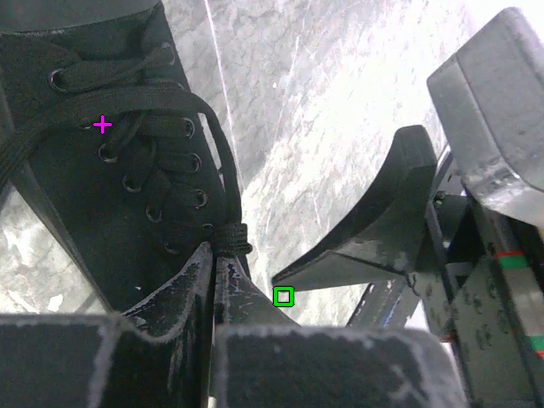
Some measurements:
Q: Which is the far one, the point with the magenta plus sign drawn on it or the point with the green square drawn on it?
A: point with the green square drawn on it
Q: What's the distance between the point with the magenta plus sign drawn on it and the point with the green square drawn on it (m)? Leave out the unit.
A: 0.217
